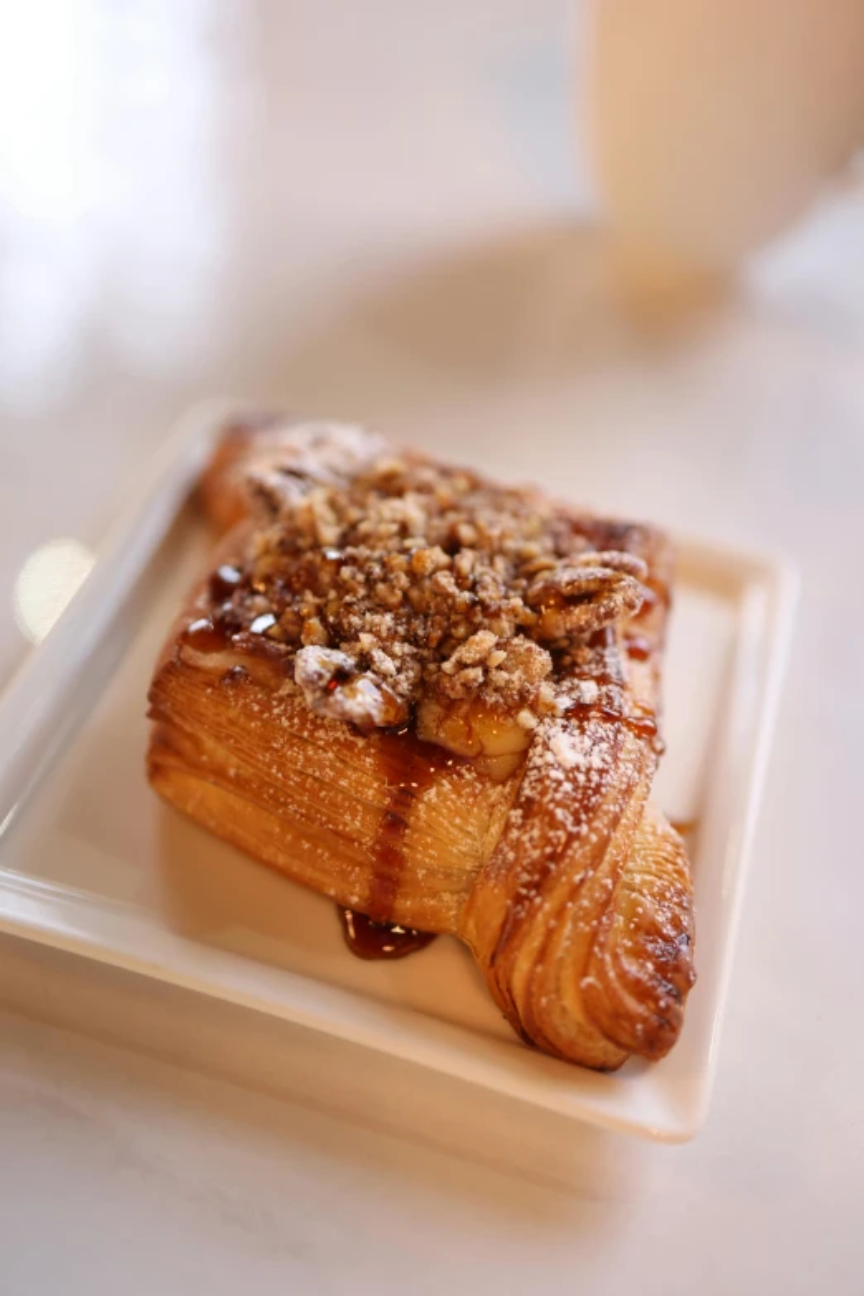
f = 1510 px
Planning a pinch grasp on the croissant pastry seen at (441, 722): how wide is it? No need to be exact. Tell me briefly. The breadth of the croissant pastry seen at (441, 722) is about 8 centimeters.
